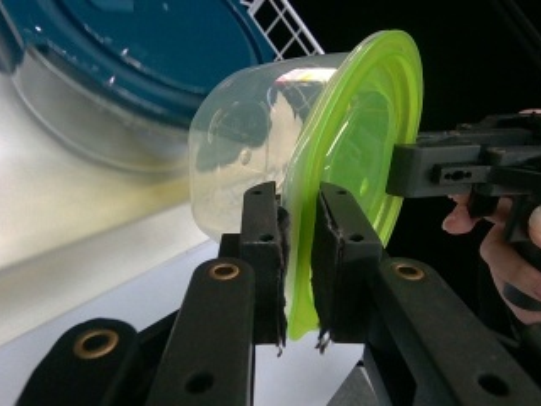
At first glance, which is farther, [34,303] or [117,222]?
[117,222]

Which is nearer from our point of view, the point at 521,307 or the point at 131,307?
the point at 521,307

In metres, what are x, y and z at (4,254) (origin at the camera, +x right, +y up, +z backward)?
(-0.230, -0.045, -0.309)

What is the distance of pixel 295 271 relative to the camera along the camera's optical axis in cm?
11.6

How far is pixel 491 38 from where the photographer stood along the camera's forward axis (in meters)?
0.81

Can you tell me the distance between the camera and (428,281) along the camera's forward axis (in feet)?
0.23

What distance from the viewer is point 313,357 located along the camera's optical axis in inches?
19.01

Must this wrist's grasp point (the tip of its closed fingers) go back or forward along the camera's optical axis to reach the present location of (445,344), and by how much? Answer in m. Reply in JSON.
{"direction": "back", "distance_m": 0.062}

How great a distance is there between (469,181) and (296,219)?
0.11 m

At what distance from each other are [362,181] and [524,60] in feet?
2.74

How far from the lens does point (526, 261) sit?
0.727 ft

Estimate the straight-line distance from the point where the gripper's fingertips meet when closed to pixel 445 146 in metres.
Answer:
0.10

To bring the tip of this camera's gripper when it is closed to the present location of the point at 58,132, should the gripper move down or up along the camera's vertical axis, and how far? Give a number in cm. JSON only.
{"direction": "up", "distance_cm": 8.4}

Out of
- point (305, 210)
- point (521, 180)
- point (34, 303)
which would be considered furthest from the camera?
point (34, 303)

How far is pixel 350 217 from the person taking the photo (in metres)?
0.09

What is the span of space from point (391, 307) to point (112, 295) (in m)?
0.35

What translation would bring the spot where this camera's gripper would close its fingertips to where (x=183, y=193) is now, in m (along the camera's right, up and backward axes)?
(-0.117, 0.019, -0.348)

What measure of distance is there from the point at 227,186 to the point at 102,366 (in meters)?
0.13

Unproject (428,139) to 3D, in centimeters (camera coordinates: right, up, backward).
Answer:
(7.9, 3.2, -18.4)

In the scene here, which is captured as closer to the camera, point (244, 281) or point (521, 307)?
point (244, 281)

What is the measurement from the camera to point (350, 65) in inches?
4.17

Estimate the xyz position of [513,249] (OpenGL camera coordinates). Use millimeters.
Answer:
(147, -28, -226)

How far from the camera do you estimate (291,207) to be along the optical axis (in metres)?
0.11

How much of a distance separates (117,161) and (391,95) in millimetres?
348

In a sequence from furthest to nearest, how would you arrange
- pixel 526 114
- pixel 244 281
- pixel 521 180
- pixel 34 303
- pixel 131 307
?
pixel 131 307 > pixel 34 303 > pixel 526 114 > pixel 521 180 > pixel 244 281

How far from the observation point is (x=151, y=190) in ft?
1.42
